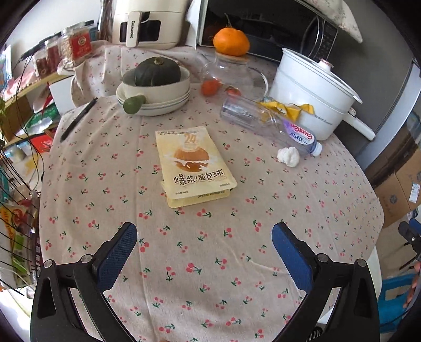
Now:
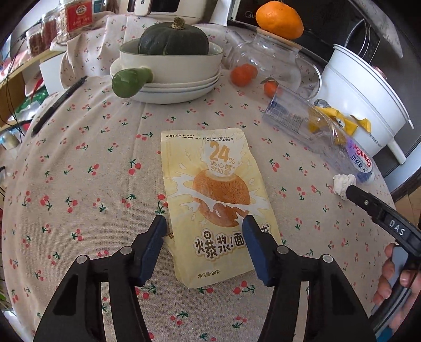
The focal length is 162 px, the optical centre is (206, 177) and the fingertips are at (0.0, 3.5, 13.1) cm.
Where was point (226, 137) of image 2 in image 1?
[194, 131]
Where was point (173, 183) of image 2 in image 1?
[164, 157]
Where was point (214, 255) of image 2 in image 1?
[184, 183]
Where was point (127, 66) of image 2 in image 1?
[129, 94]
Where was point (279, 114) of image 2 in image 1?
[233, 113]
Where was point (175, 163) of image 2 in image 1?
[164, 147]
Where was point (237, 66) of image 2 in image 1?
[204, 81]
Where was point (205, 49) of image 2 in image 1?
[178, 77]
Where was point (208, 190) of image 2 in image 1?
[182, 157]
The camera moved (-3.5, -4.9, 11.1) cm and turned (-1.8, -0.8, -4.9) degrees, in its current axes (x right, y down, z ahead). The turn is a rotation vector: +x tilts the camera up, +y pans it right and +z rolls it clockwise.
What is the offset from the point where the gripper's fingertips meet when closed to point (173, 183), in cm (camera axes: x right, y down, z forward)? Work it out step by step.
In image 1: (164, 157)
Lens distortion: small
Corrected for the turn = (164, 157) rotated by (1.8, 0.8, 4.9) degrees = (168, 148)
Shift in y = 148 - 183 = -35 px
Pixels from centre = 148 - 177 = -29 px
Depth = (focal length * move down - pixels from centre * move ahead) / shift = (162 * (-4.9) - (-29) * 11.1) / (-35) = (-793.8 - (-321.9)) / (-35) = -471.9 / (-35) = 13.5 cm
Right of the camera = (x - centre x) * depth / focal length = (173 - 206) * 13.5 / 162 = -2.8 cm
Down from the camera = (y - centre y) * depth / focal length = (183 - 177) * 13.5 / 162 = 0.5 cm
Offset = (right, down, depth) - fingertips = (-2.8, 0.5, 13.5) - (0.0, 3.5, 13.1) = (-2.8, -3.0, 0.4) cm
Would closing now pinch that exact spot? no
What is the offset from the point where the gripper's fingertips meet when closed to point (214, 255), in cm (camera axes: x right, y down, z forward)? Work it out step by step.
In image 1: (184, 183)
Lens distortion: small
Corrected for the turn = (184, 183) rotated by (1.8, 0.8, 4.9) degrees = (186, 176)
Shift in y = 176 - 255 = -79 px
Pixels from centre = 176 - 177 = -1 px
Depth = (focal length * move down - pixels from centre * move ahead) / shift = (162 * (-4.9) - (-1) * 11.1) / (-79) = (-793.8 - (-11.1)) / (-79) = -782.7 / (-79) = 9.9 cm
Right of the camera: about 0.5 cm
Down from the camera: about 5.2 cm
Offset = (right, down, depth) - fingertips = (0.5, 5.2, 9.9) - (0.0, 3.5, 13.1) = (0.5, 1.7, -3.2) cm
Would closing now pinch that exact spot? maybe
